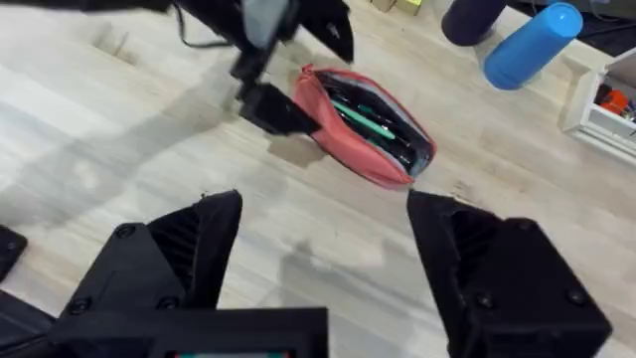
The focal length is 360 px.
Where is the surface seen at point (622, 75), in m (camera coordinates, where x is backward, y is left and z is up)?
(-0.570, -0.471, 0.156)

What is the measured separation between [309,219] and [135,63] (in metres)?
0.37

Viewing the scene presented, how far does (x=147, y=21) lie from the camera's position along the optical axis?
58.5 centimetres

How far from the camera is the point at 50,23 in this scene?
571 mm

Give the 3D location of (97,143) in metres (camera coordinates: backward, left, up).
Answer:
(-0.540, 0.333, 0.045)

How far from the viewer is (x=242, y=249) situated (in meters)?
0.53

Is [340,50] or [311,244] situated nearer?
[340,50]

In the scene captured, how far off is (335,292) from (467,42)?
0.46m

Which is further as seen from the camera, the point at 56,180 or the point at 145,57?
the point at 145,57

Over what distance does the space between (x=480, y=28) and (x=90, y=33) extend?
2.022 feet

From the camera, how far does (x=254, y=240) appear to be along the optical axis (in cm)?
53.1

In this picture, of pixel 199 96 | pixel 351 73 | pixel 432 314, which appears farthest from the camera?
pixel 199 96

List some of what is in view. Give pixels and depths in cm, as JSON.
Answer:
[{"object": "bag", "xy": [347, 139], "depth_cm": 48.9}, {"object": "green pen", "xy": [367, 122], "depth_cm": 53.6}]

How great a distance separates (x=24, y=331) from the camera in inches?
18.48

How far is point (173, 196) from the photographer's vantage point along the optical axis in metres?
0.53

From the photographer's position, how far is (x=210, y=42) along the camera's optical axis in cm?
58.5

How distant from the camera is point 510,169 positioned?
22.96 inches

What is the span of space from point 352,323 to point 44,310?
1.380ft
